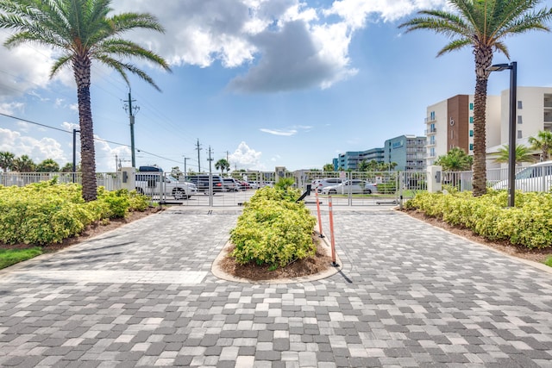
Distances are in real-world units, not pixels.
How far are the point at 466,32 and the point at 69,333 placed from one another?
54.0ft

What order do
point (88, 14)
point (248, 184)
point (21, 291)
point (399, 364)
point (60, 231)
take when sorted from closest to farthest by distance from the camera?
point (399, 364) < point (21, 291) < point (60, 231) < point (88, 14) < point (248, 184)

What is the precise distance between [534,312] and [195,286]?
4.91 m

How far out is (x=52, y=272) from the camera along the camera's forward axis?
558 cm

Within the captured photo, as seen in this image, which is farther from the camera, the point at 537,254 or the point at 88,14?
the point at 88,14

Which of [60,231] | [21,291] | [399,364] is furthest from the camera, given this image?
[60,231]

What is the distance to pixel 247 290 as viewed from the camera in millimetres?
4625

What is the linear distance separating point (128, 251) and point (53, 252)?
1.82 metres

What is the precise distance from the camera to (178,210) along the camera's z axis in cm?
1487

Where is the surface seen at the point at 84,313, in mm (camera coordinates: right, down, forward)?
(-2559, 1733, 3869)

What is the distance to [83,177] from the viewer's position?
12141mm

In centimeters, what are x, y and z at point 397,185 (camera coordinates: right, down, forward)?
(696, 10, 1659)

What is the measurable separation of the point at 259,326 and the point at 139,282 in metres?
2.64

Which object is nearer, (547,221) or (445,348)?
(445,348)

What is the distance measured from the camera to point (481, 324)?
3553 millimetres

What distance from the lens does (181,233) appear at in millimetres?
9281

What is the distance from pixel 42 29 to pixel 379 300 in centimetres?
1534

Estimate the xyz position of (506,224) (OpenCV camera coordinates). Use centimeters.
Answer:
(583, 102, 730)

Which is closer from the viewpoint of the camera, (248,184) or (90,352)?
(90,352)

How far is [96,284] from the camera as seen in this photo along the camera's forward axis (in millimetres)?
4906

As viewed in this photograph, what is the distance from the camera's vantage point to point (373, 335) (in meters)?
3.33

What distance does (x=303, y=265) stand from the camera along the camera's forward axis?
18.1 ft

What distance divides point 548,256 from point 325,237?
16.5ft
